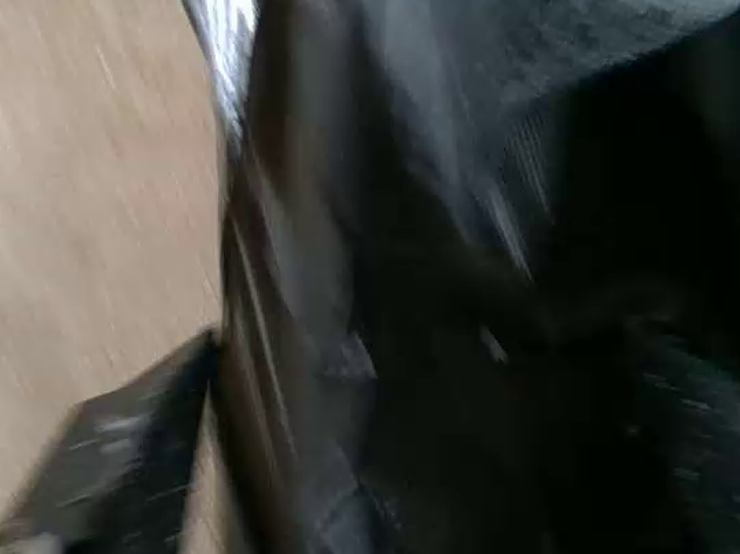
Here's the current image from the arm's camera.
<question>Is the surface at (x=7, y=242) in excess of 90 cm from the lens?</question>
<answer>No</answer>
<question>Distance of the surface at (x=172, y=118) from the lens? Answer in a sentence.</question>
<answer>From where the picture was taken, the surface at (x=172, y=118) is about 42.8 cm away.</answer>
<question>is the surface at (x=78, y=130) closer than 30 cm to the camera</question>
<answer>No</answer>
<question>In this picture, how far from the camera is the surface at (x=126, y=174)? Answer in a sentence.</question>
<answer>As far as I can tell, the surface at (x=126, y=174) is 41.4 cm from the camera.</answer>
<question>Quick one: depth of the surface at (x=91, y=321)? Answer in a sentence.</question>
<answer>The picture puts the surface at (x=91, y=321) at a depth of 38.3 cm.</answer>
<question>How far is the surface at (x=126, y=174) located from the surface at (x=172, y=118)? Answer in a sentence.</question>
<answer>As the crow flies, the surface at (x=126, y=174) to the surface at (x=172, y=118) is 4.0 cm.</answer>
